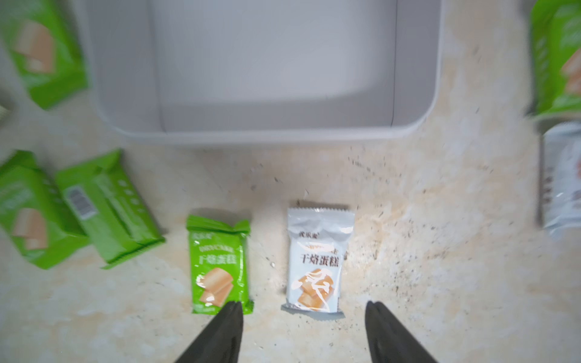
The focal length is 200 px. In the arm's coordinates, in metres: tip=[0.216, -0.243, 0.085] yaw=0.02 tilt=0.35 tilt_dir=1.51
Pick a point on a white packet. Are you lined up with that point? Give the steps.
White packet: pixel (319, 227)
Spot straight below the gripper: (292, 242)
Offset right in the picture ~ 0.022 m
Offset up in the picture ~ 0.013 m
Picture right, in the arm's axes = (cos(yaw), sin(yaw)) = (cos(0.02), sin(0.02)) = (1.000, 0.020)
Picture up, in the arm's axes = (-sin(yaw), cos(yaw)) = (-0.020, 1.000)
Move = offset right * picture right + offset up * picture up = 0.022 * (1.000, 0.020) + 0.013 * (-0.020, 1.000) = (0.022, 0.013) m
Target = tip + move = (0.216, -0.243) + (0.022, 0.013) = (0.238, -0.230) m
Length of the move = sqrt(0.022**2 + 0.013**2) = 0.026 m
Lined up (within 0.02 m)? 0.026 >= 0.02, so no
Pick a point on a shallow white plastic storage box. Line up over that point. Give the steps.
Shallow white plastic storage box: pixel (216, 72)
Spot straight below the gripper: (292, 242)
Offset right in the picture ~ -0.057 m
Offset up in the picture ~ 0.125 m
Picture right, in the arm's axes = (cos(yaw), sin(yaw)) = (cos(0.02), sin(0.02)) = (1.000, 0.020)
Picture up, in the arm's axes = (-sin(yaw), cos(yaw)) = (-0.020, 1.000)
Move = offset right * picture right + offset up * picture up = -0.057 * (1.000, 0.020) + 0.125 * (-0.020, 1.000) = (-0.060, 0.124) m
Target = tip + move = (0.216, -0.243) + (-0.060, 0.124) = (0.156, -0.119) m
Length of the move = sqrt((-0.060)**2 + 0.124**2) = 0.138 m
Lined up before moving (within 0.02 m)? 0.138 >= 0.02, so no
